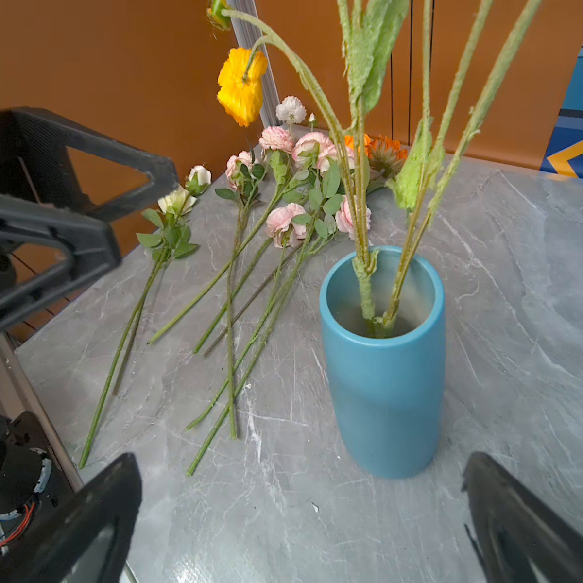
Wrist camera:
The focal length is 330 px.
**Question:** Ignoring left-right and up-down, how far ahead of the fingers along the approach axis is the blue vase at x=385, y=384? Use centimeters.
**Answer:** About 8.3 cm

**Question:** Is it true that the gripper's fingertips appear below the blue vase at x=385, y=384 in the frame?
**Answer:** Yes

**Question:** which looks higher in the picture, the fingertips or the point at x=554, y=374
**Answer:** The point at x=554, y=374

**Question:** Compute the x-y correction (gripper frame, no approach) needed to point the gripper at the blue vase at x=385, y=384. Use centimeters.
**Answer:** Right by 5.0 cm, down by 4.8 cm

